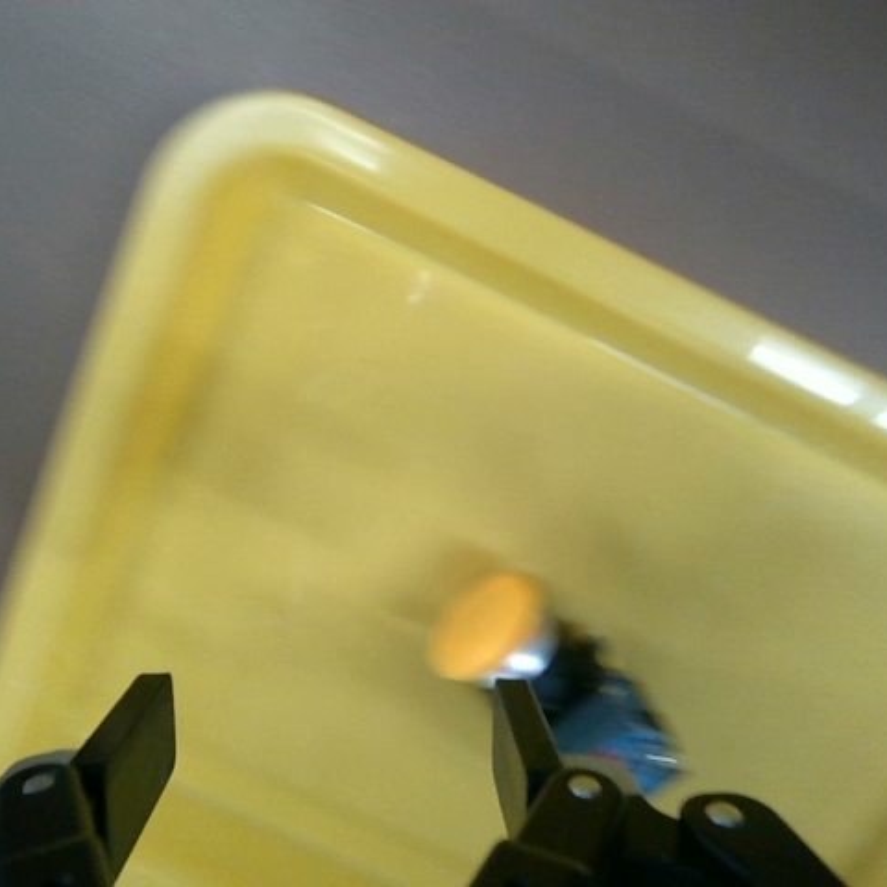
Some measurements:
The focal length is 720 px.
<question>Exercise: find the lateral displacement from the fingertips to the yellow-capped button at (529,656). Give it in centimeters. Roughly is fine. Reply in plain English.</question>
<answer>Seen from the wrist camera, the yellow-capped button at (529,656) is offset from the fingertips by 5 centimeters to the right.</answer>
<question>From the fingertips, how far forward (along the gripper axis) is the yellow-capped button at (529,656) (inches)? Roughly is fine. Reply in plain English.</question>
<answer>Ignoring sideways offset, the yellow-capped button at (529,656) is ahead of the fingertips along the approach axis by 2 inches.</answer>
